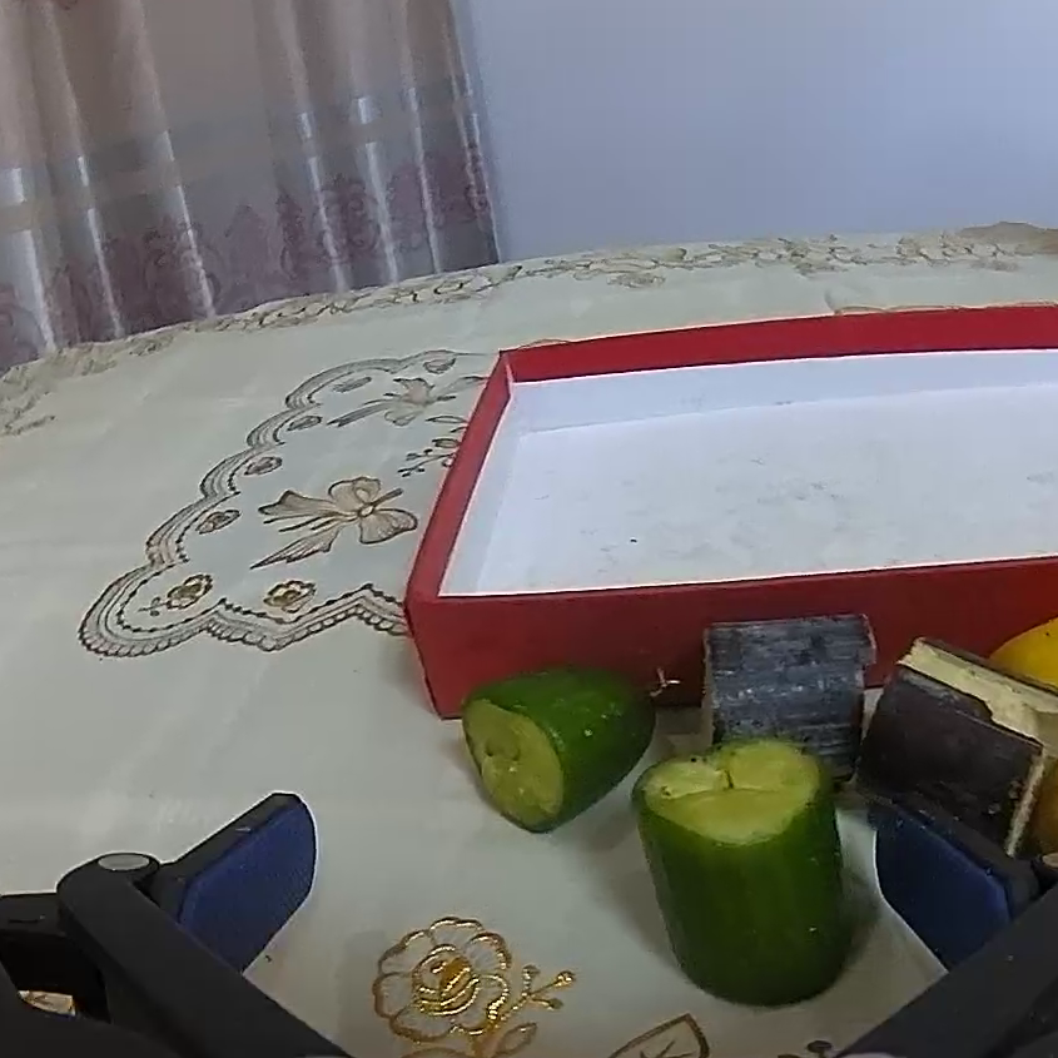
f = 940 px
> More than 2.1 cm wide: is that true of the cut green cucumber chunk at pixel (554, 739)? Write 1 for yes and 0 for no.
1
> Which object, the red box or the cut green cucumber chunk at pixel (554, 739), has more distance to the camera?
the red box
